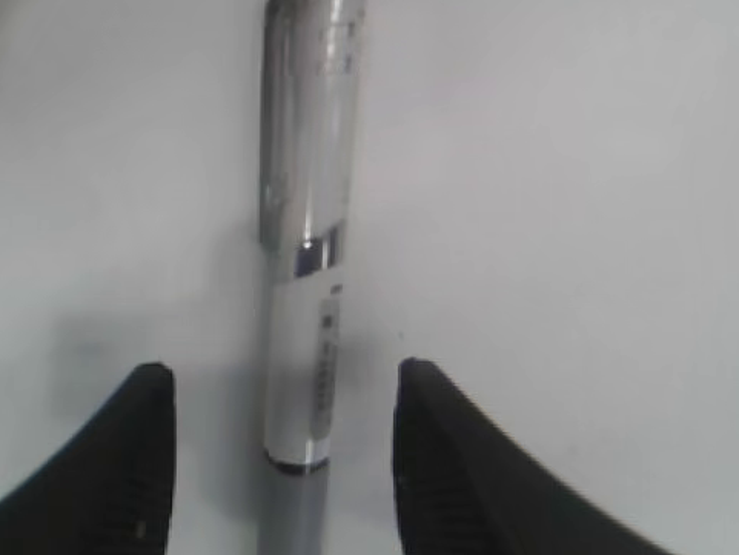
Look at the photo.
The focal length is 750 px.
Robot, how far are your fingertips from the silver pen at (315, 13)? 6.4 cm
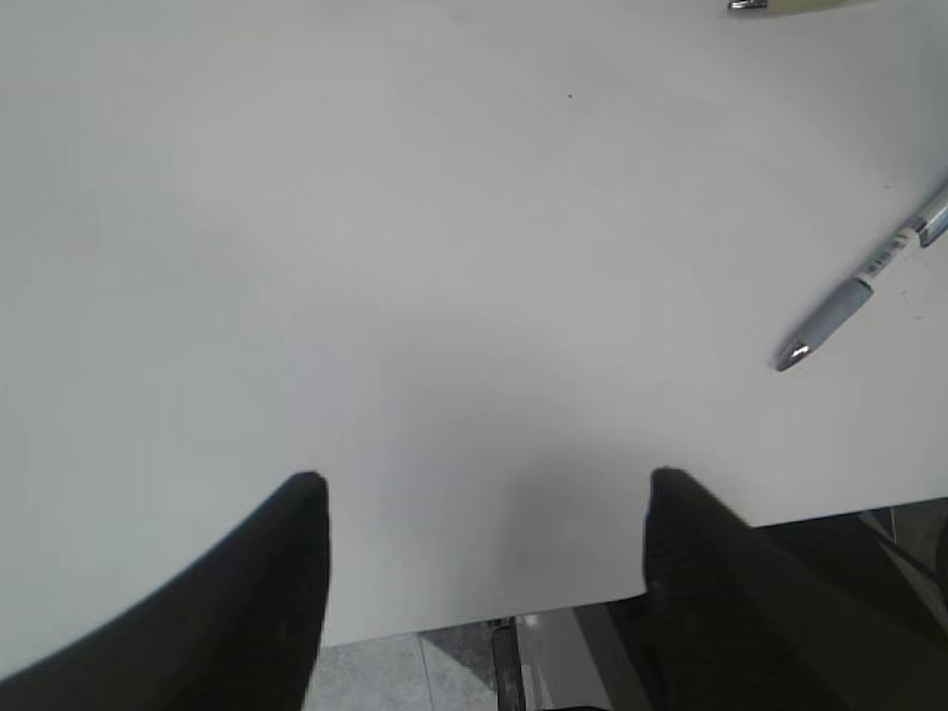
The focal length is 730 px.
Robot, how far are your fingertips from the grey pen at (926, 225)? 31.8 cm
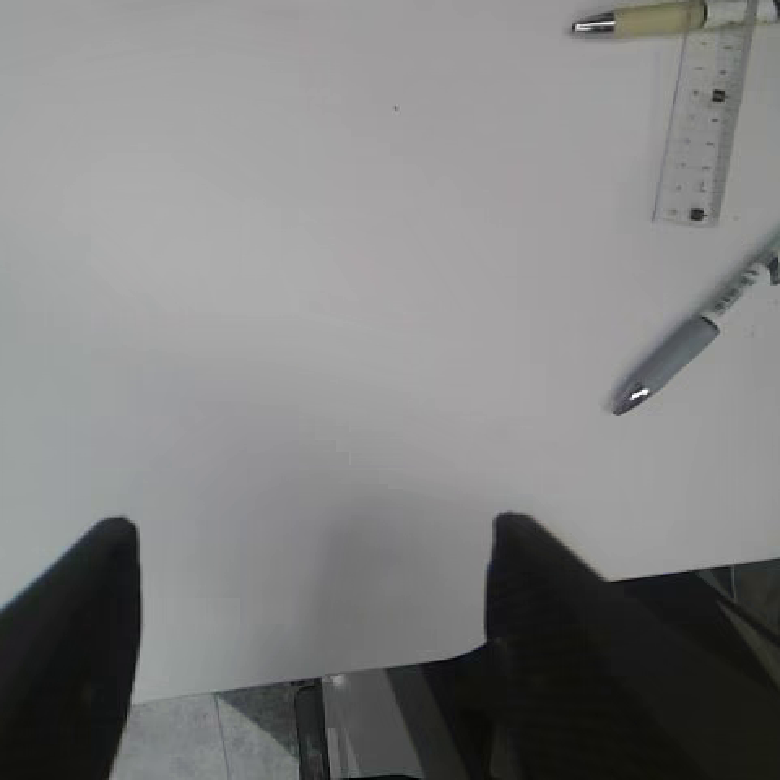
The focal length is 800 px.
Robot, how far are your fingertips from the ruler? 33.0 cm
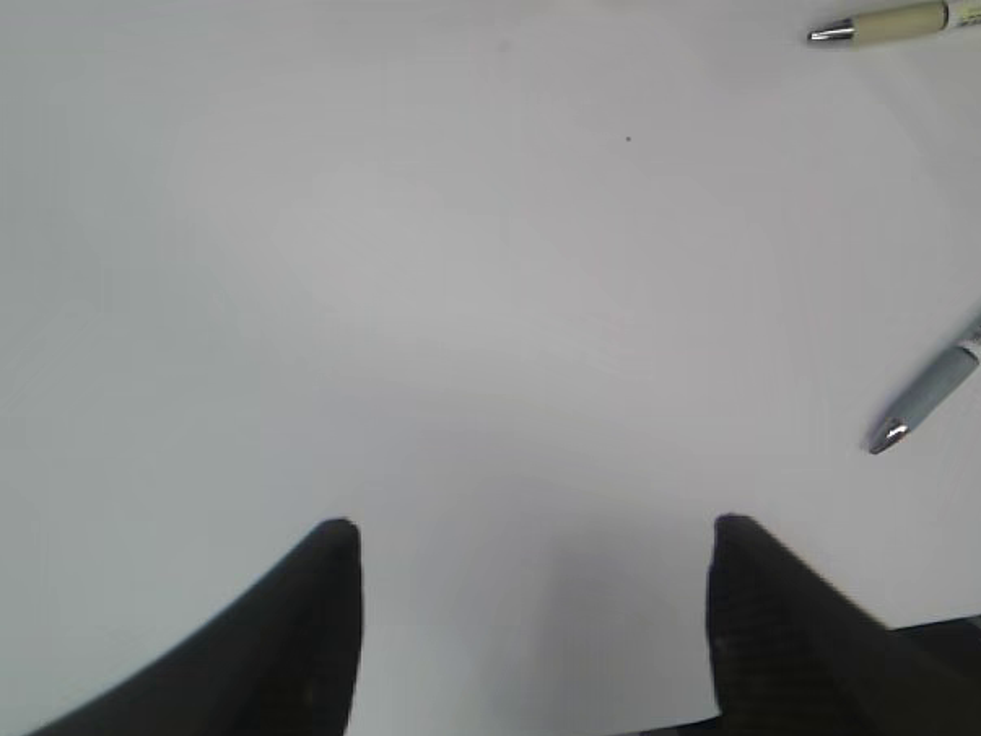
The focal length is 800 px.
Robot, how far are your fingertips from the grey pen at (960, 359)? 27.4 cm
